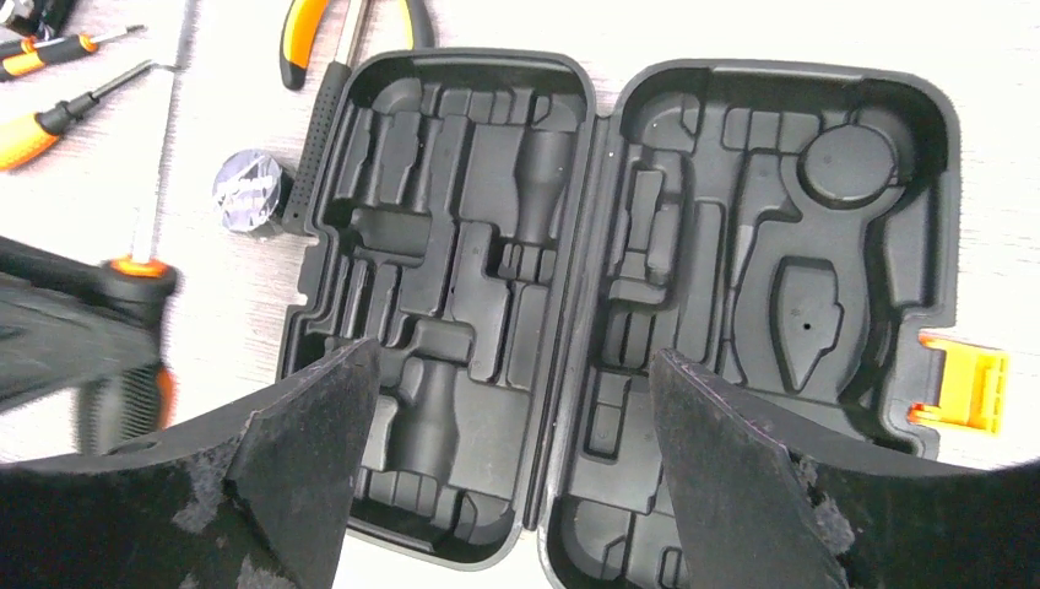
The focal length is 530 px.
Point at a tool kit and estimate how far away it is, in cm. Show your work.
Location: (716, 223)
Opposite edges: (289, 308), (919, 335)
Size in pixels = √((919 − 289)² + (335 − 308)²) = 631 px
Physical size ≈ 29.2 cm
Depth = focal length × physical size ÷ size in pixels = 530 × 29.2 ÷ 631 = 24.5 cm
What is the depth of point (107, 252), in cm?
37.0
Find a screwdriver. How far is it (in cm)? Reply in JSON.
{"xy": [33, 131], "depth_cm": 37.6}
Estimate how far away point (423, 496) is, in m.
0.28
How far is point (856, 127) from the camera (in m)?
0.23
